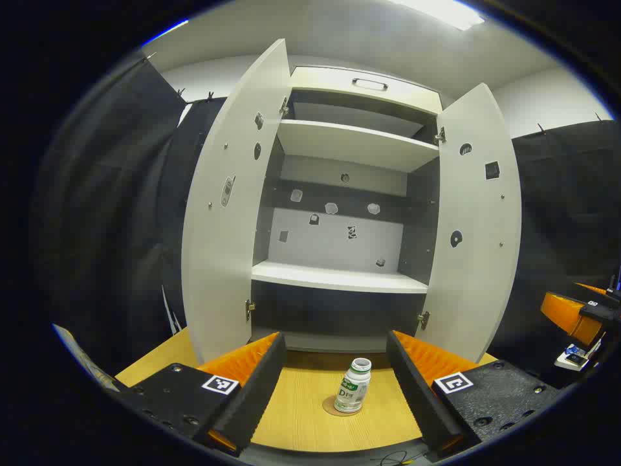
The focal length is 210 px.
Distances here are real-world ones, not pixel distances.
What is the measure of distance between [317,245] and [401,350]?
2.167 feet

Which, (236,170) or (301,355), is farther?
(301,355)

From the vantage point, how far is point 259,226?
57.1 centimetres

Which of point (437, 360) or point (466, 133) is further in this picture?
point (466, 133)

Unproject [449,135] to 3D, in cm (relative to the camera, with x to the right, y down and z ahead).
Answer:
(37.5, -31.6, 41.9)

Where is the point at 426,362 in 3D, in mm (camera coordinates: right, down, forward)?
(63, 85, 82)

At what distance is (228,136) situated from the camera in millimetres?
254

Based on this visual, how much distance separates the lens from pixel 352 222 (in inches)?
29.90

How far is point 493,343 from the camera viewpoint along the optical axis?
60.9 centimetres

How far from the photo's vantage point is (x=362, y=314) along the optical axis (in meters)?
0.700

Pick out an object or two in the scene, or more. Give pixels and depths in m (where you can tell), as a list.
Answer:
- wooden tabletop (306, 414)
- cabinet (339, 213): 0.762 m

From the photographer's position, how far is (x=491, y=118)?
0.238 m

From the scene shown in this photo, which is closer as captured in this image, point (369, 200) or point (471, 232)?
point (471, 232)

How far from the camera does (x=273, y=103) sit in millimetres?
388

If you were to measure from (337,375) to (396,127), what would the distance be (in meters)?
0.974

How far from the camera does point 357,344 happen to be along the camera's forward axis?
1.625 ft

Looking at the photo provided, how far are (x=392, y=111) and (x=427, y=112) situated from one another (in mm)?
119

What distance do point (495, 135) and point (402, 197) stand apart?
51.1 centimetres
